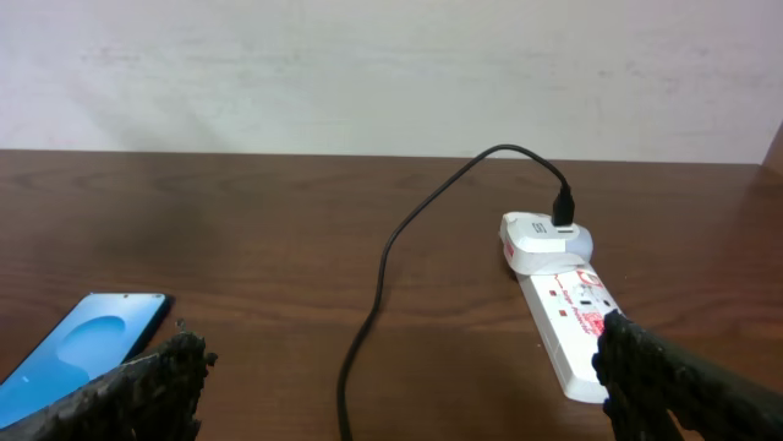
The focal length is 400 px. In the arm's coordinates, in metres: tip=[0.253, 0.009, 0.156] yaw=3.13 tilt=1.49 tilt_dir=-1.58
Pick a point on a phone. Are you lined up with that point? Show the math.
Phone: pixel (104, 331)
Spot straight below the gripper: below the image
Gap right in the image ≈ -0.219 m
Gap up in the image ≈ 0.154 m
Image right, in the arm's axes = (cos(yaw), sin(yaw)) = (cos(3.13), sin(3.13)) = (-1.000, 0.012)
Image up, in the arm's axes = (-sin(yaw), cos(yaw)) = (-0.012, -1.000)
Move = gap right × image right + gap up × image up = -0.219 × (-1.000, 0.012) + 0.154 × (-0.012, -1.000) = (0.217, -0.157) m
New position = tip + move = (0.253, 0.009) + (0.217, -0.157) = (0.470, -0.148) m
Distance to move = √(0.217² + (-0.157)²) = 0.268 m
Lined up (within 0.02 m)? 0.268 ≥ 0.02, so no
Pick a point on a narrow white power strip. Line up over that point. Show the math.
Narrow white power strip: pixel (569, 299)
Spot straight below the gripper: below the image
Gap right in the image ≈ 0.143 m
Gap up in the image ≈ 0.177 m
Image right, in the arm's axes = (cos(yaw), sin(yaw)) = (cos(3.13), sin(3.13)) = (-1.000, 0.012)
Image up, in the arm's axes = (-sin(yaw), cos(yaw)) = (-0.012, -1.000)
Move = gap right × image right + gap up × image up = 0.143 × (-1.000, 0.012) + 0.177 × (-0.012, -1.000) = (-0.145, -0.175) m
New position = tip + move = (0.253, 0.009) + (-0.145, -0.175) = (0.108, -0.166) m
Distance to move = √((-0.145)² + (-0.175)²) = 0.227 m
Lined up before moving (within 0.02 m)? 0.227 ≥ 0.02, so no
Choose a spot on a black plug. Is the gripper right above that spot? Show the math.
Black plug: pixel (564, 206)
Spot straight below the gripper: below the image
Gap right in the image ≈ 0.146 m
Gap up in the image ≈ 0.231 m
Image right, in the arm's axes = (cos(yaw), sin(yaw)) = (cos(3.13), sin(3.13)) = (-1.000, 0.012)
Image up, in the arm's axes = (-sin(yaw), cos(yaw)) = (-0.012, -1.000)
Move = gap right × image right + gap up × image up = 0.146 × (-1.000, 0.012) + 0.231 × (-0.012, -1.000) = (-0.149, -0.229) m
New position = tip + move = (0.253, 0.009) + (-0.149, -0.229) = (0.104, -0.220) m
Distance to move = √((-0.149)² + (-0.229)²) = 0.273 m
Lined up (within 0.02 m)? 0.273 ≥ 0.02, so no
